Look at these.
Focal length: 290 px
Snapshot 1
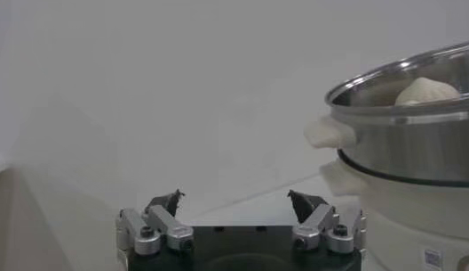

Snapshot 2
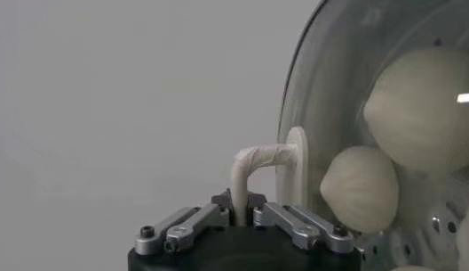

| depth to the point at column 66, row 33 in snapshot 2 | 455 millimetres |
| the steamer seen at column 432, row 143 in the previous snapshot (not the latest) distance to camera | 249 millimetres |
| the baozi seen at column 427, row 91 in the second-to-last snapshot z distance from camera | 400 millimetres |
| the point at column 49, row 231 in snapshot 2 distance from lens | 458 millimetres |
